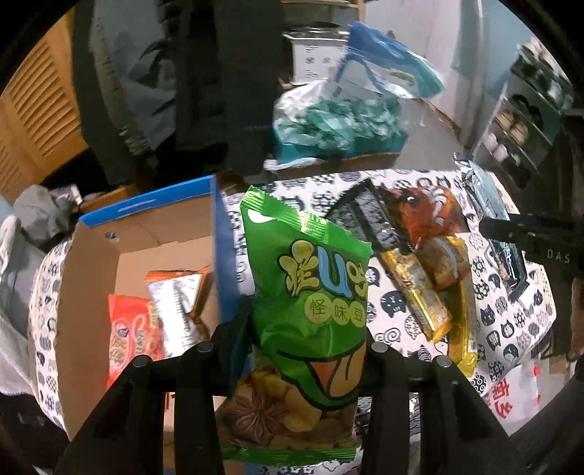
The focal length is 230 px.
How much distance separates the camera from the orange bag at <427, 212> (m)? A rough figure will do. Its depth is about 0.27 metres.
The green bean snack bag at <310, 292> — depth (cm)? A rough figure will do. It's 8 centimetres away.
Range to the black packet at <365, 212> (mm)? Roughly 279 millimetres from the viewpoint.
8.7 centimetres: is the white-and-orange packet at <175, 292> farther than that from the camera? Yes.
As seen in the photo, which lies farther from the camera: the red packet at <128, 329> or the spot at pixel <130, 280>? Probably the spot at pixel <130, 280>.
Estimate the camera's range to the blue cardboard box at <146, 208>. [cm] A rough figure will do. Roughly 24 centimetres.
